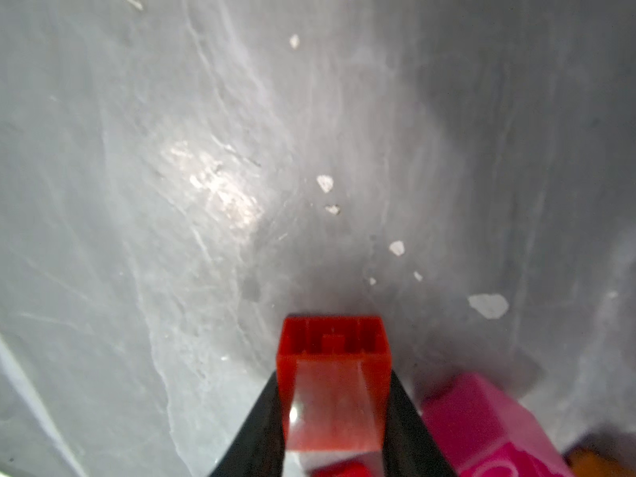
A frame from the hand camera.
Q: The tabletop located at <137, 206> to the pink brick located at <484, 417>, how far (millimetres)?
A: About 114 mm apart.
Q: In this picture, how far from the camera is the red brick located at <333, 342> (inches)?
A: Its depth is about 3.1 in.
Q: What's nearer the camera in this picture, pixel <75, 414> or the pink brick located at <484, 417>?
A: The pink brick located at <484, 417> is in front.
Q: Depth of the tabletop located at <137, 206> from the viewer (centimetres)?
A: Somewhere near 7.3 cm.
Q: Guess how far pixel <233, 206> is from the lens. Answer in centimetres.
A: 7.2 cm from the camera.
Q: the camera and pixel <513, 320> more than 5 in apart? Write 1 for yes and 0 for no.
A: 0
